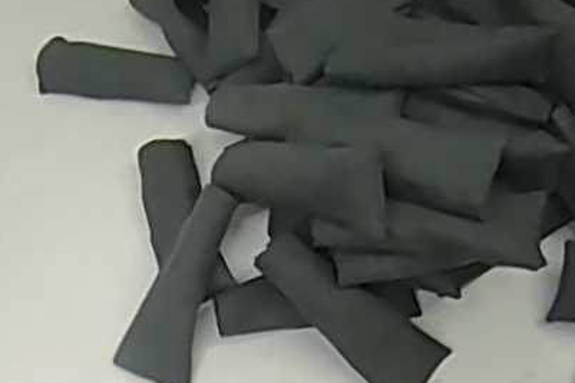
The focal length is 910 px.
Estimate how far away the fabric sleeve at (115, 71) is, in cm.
57.8
